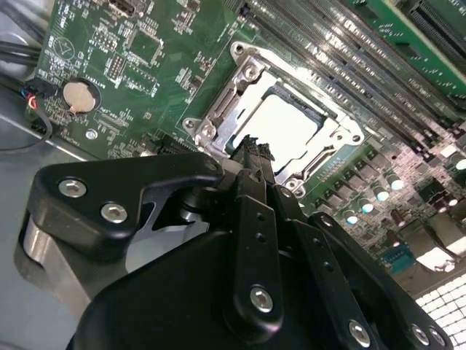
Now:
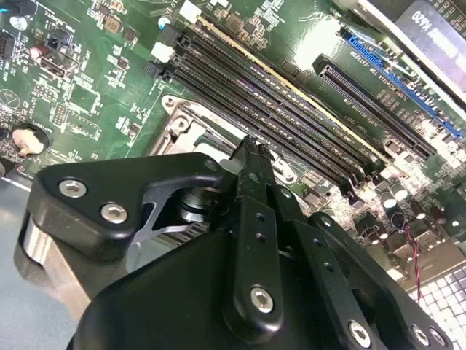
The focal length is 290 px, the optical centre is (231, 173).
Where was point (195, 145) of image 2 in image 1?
[262, 98]
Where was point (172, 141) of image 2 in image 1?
[238, 94]
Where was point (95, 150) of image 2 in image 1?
[149, 109]
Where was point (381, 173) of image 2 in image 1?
[461, 127]
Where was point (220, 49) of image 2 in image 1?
out of view
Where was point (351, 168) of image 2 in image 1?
[425, 125]
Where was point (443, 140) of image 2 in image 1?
out of view
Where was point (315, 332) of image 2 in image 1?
on the gripper
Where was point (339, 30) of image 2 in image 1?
out of view
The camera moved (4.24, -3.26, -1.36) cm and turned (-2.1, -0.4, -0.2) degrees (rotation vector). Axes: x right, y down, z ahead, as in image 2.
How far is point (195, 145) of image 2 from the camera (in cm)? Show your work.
Same point in image 1: (262, 98)
Lens distortion: small
Without the rotation = (262, 98) rotated by (2.1, 0.4, 0.2) degrees = (265, 87)
Parallax in x = 265 - 195 = 70 px
Pixels from centre = 265 - 231 = 34 px
Depth = (focal length * move right - pixels from centre * move ahead) / parallax = (290 * 4.24 - 34 * (-1.36)) / 70 = (1229.6 - (-46.24)) / 70 = 1275.84 / 70 = 18.2 cm
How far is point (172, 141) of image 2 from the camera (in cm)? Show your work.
Same point in image 1: (238, 94)
Lens distortion: small
Without the rotation = (238, 94) rotated by (2.1, 0.4, 0.2) degrees = (240, 82)
Parallax in x = 240 - 172 = 68 px
Pixels from centre = 240 - 231 = 9 px
Depth = (focal length * move right - pixels from centre * move ahead) / parallax = (290 * 4.24 - 9 * (-1.36)) / 68 = (1229.6 - (-12.24)) / 68 = 1241.84 / 68 = 18.3 cm
